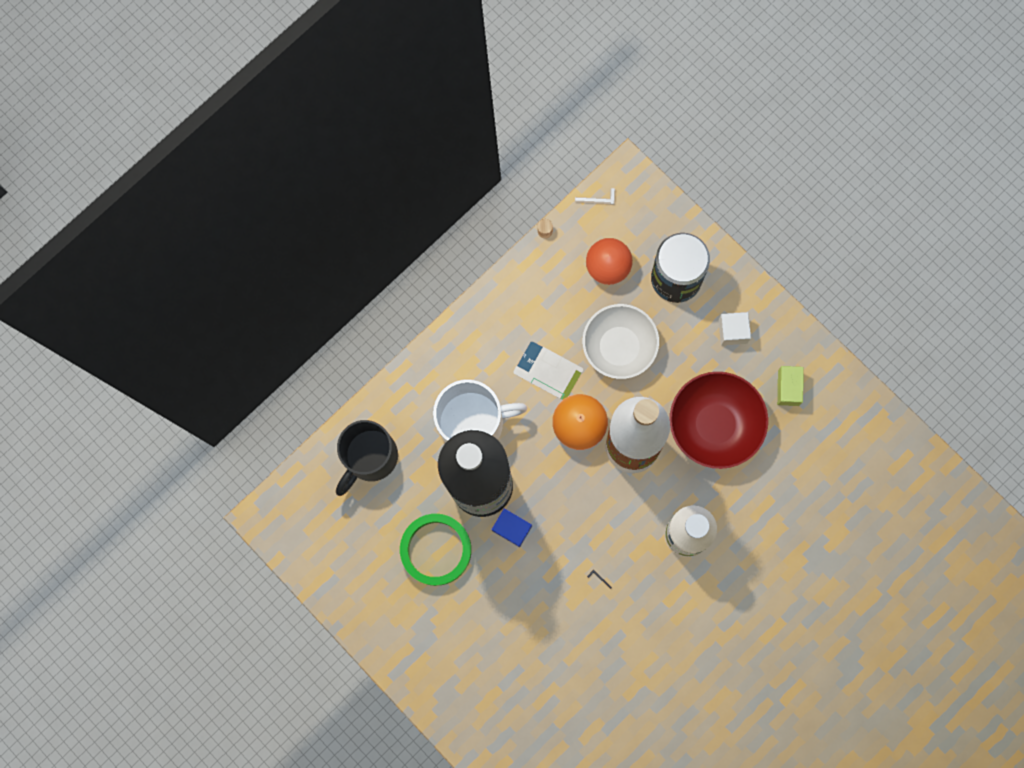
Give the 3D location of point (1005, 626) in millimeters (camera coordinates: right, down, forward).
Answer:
(675, 332, 1919)

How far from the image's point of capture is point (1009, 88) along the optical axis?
9.828ft

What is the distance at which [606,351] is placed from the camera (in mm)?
2003

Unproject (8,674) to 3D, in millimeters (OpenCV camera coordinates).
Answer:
(-1014, 585, 2827)

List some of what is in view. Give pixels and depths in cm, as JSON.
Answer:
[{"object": "bottle", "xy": [476, 472], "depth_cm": 169.6}, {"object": "bowl", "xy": [620, 341], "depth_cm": 200.5}]

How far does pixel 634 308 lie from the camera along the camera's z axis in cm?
197.9

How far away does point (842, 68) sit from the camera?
9.891 feet

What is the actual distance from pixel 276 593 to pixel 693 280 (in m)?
1.31

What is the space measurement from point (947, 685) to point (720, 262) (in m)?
0.66

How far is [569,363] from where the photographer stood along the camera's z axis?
2004 millimetres

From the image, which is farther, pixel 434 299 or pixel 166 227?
pixel 434 299

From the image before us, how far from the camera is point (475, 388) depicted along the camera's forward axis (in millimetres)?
1958

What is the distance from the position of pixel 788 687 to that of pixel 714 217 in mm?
1299

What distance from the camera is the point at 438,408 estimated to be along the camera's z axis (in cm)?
193.7

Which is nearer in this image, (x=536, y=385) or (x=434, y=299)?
(x=536, y=385)

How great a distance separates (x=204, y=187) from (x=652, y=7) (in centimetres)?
144.8

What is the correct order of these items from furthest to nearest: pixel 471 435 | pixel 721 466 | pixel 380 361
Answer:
pixel 380 361, pixel 721 466, pixel 471 435

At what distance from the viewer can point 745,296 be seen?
2016 mm
